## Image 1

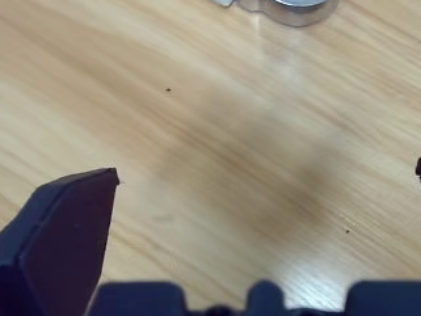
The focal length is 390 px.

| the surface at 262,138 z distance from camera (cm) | 27.4 |
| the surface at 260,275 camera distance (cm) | 25.4 |
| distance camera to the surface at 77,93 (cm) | 30.0 |
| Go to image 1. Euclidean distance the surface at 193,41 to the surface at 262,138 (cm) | 8.9 |
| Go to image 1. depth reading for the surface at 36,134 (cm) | 29.7 |
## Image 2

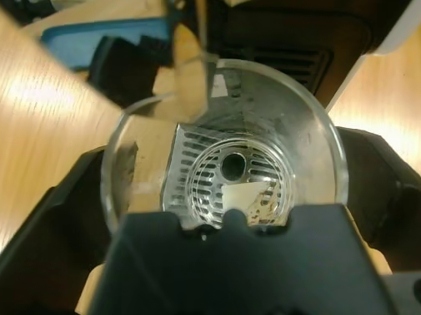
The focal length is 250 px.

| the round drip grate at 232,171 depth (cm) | 14.2 |
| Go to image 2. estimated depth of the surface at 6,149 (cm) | 22.3 |
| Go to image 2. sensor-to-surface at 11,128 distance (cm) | 22.6 |
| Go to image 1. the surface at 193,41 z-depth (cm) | 29.6 |
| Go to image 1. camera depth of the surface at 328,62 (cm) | 27.9 |
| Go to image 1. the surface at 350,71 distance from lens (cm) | 27.5 |
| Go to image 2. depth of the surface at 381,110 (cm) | 17.0 |
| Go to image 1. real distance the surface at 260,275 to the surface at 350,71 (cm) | 15.8 |
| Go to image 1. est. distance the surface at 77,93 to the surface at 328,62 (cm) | 18.2 |
